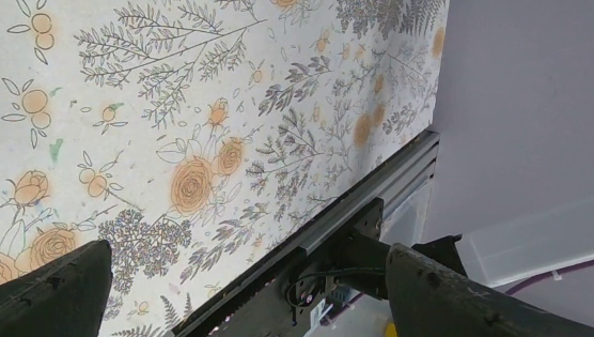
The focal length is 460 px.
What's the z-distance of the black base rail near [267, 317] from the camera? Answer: ~45.4 centimeters
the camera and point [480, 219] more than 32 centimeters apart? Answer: Yes
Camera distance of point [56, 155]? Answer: ~22.9 centimeters
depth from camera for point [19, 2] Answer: ~19.8 centimeters
